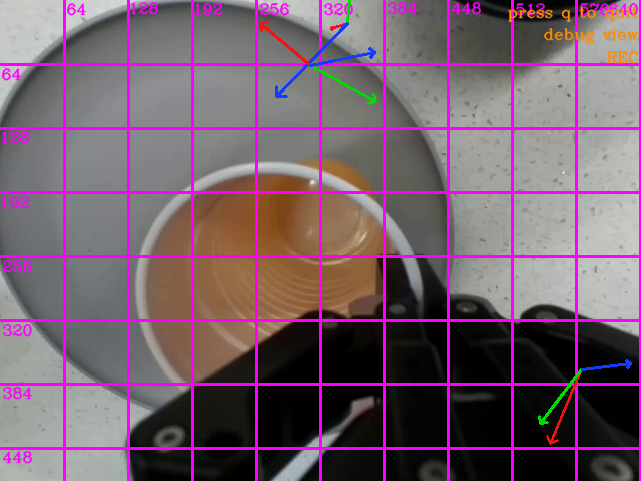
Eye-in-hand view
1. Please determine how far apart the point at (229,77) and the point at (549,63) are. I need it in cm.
It's about 16.1 cm.
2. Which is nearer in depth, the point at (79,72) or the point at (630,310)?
The point at (79,72), by the look of it.
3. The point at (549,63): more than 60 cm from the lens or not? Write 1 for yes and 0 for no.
0
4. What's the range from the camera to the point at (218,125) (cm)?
The point at (218,125) sits about 26.1 cm away.
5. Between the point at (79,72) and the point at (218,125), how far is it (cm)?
I'd say 7.4 cm.
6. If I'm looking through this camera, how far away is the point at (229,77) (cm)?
I'd say 24.9 cm.
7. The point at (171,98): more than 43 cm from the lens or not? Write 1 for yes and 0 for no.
0
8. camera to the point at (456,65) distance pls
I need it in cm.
I'd say 24.5 cm.
